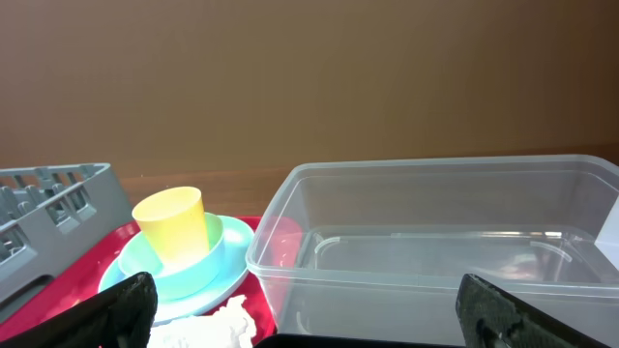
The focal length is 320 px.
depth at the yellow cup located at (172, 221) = 33.4 cm
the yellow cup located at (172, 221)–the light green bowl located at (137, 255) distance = 8.3 cm
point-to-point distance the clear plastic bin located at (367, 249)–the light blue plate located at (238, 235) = 16.6 cm
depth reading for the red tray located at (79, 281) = 39.8 cm
